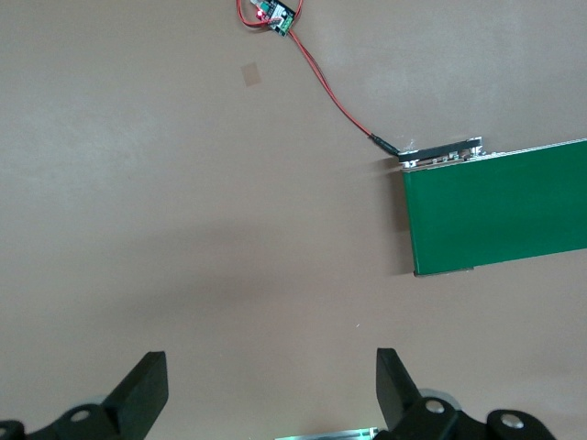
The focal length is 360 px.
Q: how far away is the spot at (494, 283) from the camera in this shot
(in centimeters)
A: Around 57.6 centimetres
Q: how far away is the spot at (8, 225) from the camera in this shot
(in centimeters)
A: Around 59.8 centimetres
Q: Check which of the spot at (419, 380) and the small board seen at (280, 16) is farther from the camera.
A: The spot at (419, 380)
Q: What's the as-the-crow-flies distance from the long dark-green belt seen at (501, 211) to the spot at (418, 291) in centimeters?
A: Around 18.3 centimetres
